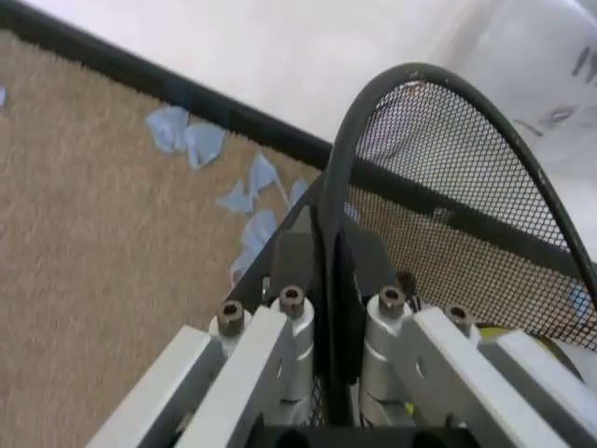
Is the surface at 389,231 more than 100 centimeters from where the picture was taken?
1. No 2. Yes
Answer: 1
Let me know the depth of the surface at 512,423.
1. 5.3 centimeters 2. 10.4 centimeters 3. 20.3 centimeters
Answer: 1
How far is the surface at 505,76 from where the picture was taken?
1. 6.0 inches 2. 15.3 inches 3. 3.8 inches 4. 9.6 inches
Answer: 4
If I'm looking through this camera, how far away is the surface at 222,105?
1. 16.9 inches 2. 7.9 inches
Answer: 1
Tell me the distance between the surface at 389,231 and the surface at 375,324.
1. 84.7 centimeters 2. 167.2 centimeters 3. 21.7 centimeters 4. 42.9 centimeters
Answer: 4
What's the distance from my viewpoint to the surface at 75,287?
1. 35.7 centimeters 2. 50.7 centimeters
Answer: 1
